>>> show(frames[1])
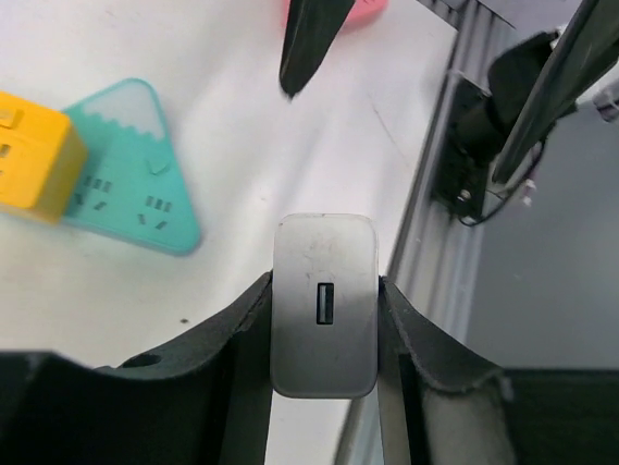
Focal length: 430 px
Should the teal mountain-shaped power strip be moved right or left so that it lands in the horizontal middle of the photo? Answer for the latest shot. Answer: Right.
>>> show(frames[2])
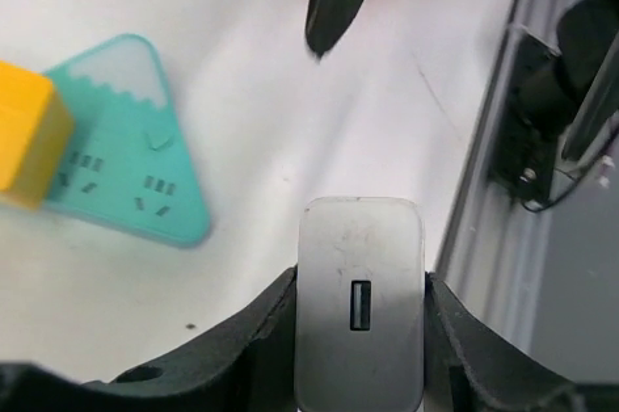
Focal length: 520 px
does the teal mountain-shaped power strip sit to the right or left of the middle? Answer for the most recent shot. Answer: Left.
